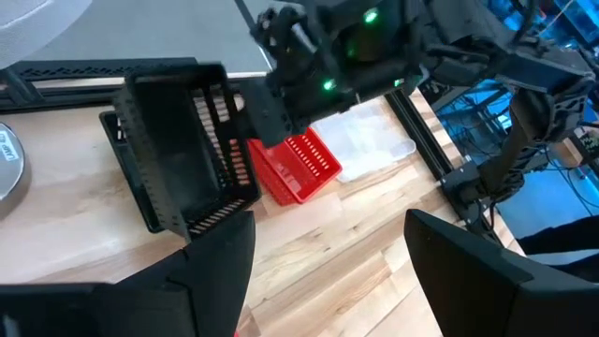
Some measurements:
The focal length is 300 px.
In order to align with the red basket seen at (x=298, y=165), should the arm translate left or right? left
How far does the hand have to reach forward to get level with the red basket? about 40.1 centimeters
